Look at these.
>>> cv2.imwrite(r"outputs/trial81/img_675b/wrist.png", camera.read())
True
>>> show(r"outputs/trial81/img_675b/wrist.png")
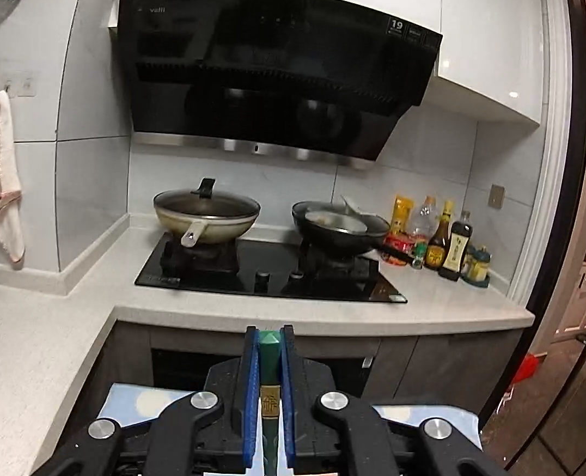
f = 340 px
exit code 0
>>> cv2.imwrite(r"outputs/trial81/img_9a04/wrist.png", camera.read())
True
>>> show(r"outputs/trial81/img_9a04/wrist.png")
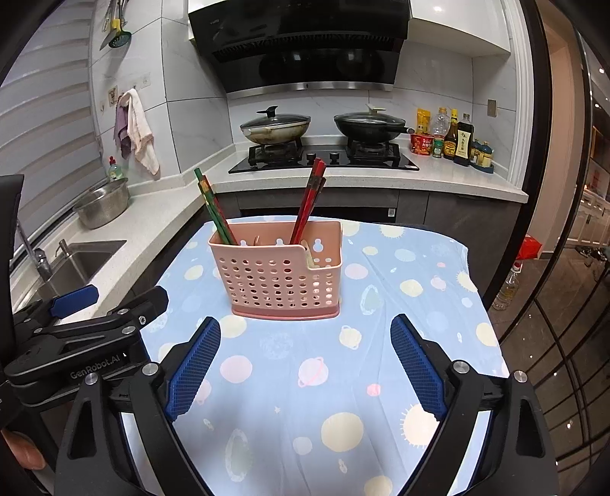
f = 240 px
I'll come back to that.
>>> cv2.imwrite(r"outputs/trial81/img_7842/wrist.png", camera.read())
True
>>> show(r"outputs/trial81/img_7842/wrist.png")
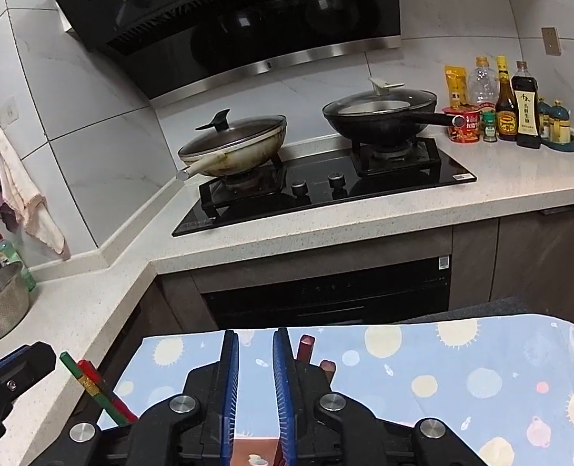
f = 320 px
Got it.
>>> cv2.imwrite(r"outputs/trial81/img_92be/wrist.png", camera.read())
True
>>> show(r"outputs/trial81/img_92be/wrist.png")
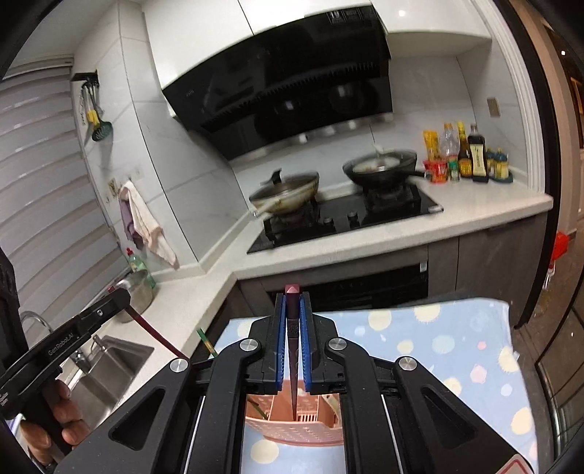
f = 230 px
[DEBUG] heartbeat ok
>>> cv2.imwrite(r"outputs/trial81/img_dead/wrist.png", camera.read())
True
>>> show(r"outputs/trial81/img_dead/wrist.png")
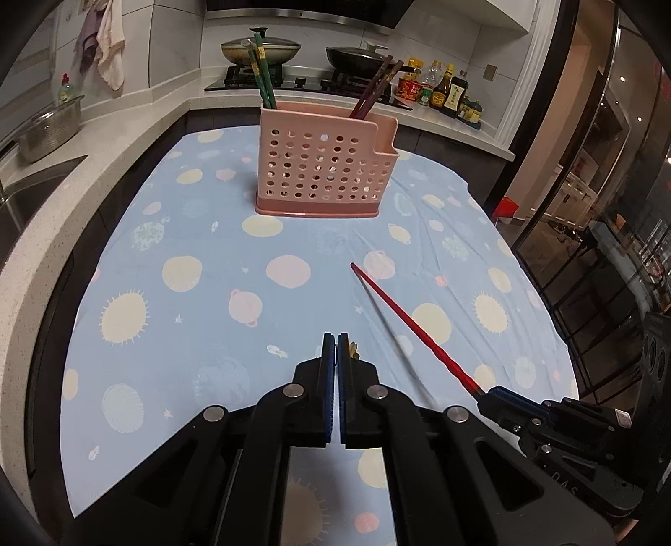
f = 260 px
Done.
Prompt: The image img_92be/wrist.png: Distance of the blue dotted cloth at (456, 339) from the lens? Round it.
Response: 33 cm

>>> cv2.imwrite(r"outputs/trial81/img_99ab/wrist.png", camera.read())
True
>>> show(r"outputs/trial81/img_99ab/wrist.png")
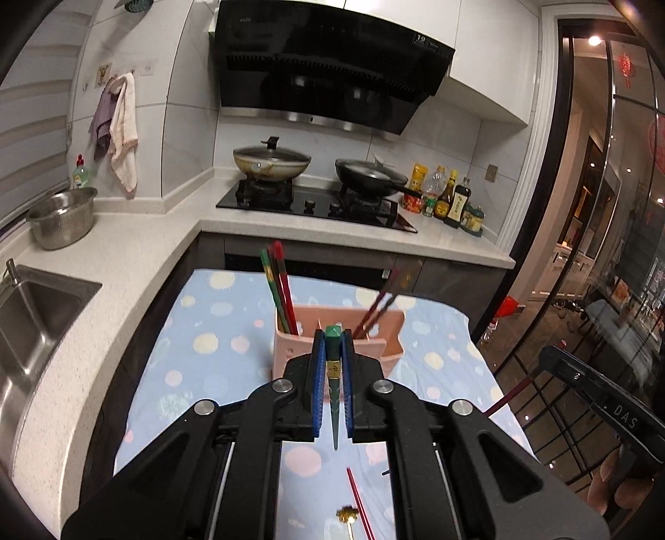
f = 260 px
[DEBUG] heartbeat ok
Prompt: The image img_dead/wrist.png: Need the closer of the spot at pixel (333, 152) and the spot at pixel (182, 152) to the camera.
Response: the spot at pixel (333, 152)

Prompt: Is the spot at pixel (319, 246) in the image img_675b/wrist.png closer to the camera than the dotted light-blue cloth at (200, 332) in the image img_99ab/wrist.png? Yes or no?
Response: no

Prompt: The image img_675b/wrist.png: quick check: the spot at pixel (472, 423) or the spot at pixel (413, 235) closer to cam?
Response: the spot at pixel (472, 423)

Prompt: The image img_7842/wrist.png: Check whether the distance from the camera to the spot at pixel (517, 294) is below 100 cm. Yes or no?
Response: yes

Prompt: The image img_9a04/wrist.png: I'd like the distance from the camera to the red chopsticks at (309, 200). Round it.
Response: 31 cm

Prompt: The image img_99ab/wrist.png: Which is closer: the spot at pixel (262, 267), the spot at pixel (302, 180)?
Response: the spot at pixel (262, 267)

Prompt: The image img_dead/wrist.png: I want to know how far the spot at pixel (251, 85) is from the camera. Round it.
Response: 69 cm

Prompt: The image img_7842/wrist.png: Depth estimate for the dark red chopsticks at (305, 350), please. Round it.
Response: 15 cm

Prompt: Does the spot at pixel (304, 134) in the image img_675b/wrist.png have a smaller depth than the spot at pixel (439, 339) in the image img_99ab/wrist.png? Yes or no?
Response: no

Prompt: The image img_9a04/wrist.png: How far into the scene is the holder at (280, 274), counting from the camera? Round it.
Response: 32 cm

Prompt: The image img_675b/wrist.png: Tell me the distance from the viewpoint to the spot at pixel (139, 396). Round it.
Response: 49 cm

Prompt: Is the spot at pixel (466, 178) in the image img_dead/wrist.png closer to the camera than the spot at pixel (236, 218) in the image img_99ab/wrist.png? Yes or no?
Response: no

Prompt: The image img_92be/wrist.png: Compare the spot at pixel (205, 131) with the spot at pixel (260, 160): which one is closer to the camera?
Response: the spot at pixel (205, 131)

